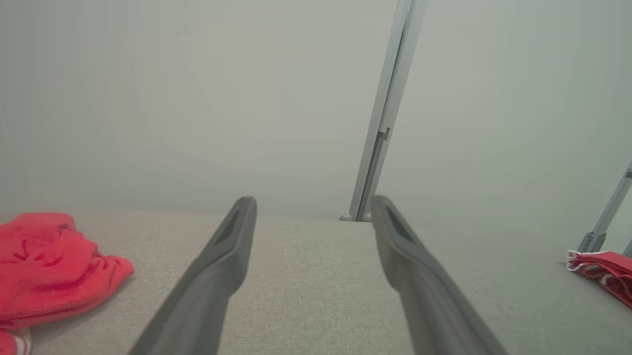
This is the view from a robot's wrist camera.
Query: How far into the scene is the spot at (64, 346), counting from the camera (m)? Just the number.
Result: 0.221
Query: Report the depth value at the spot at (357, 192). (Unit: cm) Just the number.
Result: 81.9
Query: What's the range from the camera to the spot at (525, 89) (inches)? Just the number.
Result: 31.2
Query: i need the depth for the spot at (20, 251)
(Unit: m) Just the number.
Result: 0.241
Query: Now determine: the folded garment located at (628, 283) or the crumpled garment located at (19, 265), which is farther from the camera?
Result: folded garment
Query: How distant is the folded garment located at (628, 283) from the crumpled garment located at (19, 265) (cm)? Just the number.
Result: 71.4
